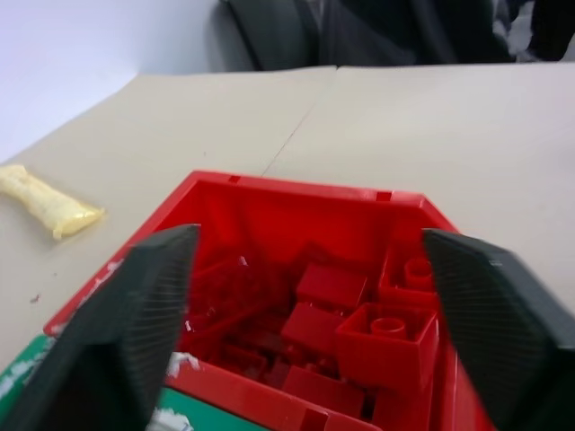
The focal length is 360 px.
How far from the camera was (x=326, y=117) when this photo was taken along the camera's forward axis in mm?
429

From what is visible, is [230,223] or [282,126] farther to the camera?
[282,126]

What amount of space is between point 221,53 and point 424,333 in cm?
82.9

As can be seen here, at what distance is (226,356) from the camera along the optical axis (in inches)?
7.84

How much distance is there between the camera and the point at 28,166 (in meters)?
0.485

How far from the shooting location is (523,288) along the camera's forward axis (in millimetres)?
65

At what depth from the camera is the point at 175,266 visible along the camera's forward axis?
0.264 feet

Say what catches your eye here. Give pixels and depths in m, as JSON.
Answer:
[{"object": "red bin", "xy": [296, 202], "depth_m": 0.200}]

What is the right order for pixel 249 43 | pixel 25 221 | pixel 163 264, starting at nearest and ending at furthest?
1. pixel 163 264
2. pixel 25 221
3. pixel 249 43

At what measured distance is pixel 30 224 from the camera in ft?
1.208

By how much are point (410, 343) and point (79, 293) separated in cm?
16.7

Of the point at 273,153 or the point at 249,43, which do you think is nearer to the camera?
the point at 273,153

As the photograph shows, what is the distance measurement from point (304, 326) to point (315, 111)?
1.071 feet

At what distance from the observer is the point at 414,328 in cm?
15.3

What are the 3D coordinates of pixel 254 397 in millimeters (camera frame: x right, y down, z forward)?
(-12, 66, 128)

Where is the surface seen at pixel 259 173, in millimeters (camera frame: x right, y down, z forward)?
(-28, -44, 360)

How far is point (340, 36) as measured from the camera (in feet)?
2.540
